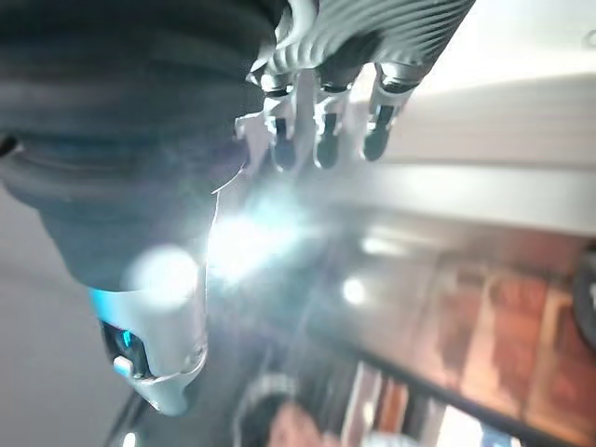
What is the distance between the camera and the point at [101, 249]?
8.6cm

Give me the depth of the point at [101, 235].
8.1cm

What distance separates the point at [180, 117] from the camera?
5.3cm

Give me the depth of the point at [457, 22].
7.7cm

Measure the straight-line distance from the point at [101, 235] to the point at [101, 249].
0.8cm

